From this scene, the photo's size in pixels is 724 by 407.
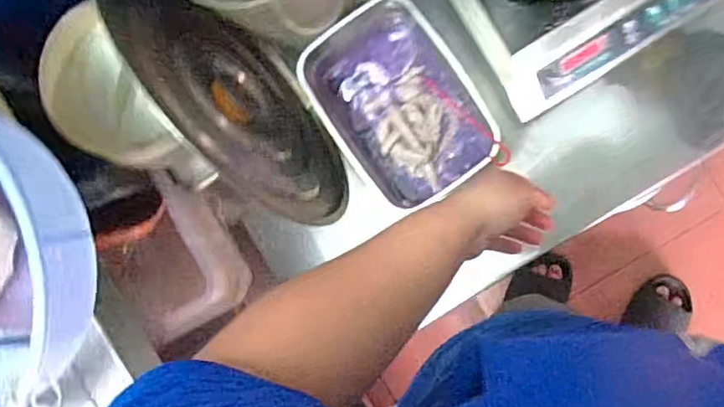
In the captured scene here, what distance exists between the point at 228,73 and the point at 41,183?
1.040 feet

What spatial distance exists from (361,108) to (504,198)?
1.324 ft

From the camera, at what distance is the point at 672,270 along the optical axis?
116.0 centimetres

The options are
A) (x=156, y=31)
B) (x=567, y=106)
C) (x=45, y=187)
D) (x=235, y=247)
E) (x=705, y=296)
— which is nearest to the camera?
(x=45, y=187)

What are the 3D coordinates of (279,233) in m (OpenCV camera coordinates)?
(-0.120, 0.045, 0.904)

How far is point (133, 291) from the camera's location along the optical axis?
2.878ft

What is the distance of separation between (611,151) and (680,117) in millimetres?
99

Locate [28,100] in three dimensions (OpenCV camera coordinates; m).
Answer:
(-0.381, -0.117, 0.743)

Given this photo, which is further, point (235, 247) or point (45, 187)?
point (235, 247)

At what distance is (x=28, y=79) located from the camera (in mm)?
747

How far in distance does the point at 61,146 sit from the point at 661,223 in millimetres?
1059

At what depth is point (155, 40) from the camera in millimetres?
617

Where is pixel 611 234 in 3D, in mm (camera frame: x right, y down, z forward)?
(530, 65, 1212)

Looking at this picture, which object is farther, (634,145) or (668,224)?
(668,224)

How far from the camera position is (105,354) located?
1.808 ft

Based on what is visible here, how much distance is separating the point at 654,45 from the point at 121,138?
27.46 inches

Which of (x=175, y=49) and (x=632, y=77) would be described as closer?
(x=175, y=49)

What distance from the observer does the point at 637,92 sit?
785 millimetres

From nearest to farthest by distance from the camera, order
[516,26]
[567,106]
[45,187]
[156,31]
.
[45,187], [156,31], [516,26], [567,106]

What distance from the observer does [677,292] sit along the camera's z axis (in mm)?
1149

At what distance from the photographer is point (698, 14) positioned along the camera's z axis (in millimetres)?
726

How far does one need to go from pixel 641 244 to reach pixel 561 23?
25.78 inches

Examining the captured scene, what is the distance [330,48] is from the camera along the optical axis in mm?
863
